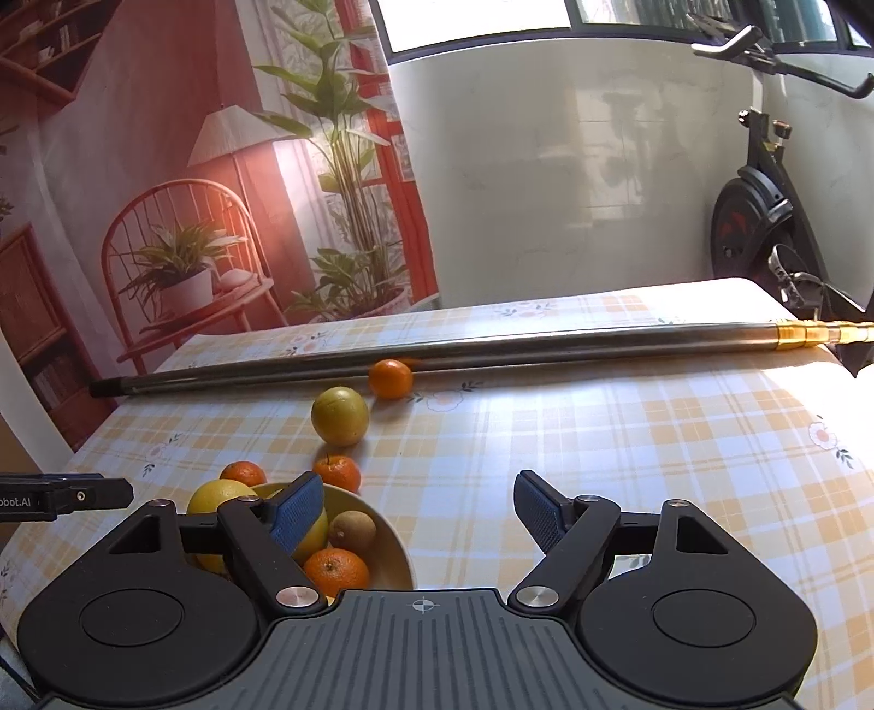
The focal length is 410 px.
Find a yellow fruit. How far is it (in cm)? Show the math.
Position in the image: (341, 415)
Edge pixels: (340, 386), (340, 445)
Span in the image = 445 − 386 = 59 px
Real span ≈ 4.6 cm
Distance = focal length × real span / span in the image = 410 × 4.6 / 59 = 32.0 cm
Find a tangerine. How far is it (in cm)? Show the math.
Position in the image: (389, 378)
Edge pixels: (368, 379), (412, 379)
Span in the image = 412 − 368 = 44 px
Real span ≈ 3.9 cm
Distance = focal length × real span / span in the image = 410 × 3.9 / 44 = 36.3 cm
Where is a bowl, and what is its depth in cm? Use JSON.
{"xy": [389, 565], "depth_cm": 20.7}
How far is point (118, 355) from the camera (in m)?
0.829
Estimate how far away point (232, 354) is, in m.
0.543
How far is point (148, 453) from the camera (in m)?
0.382
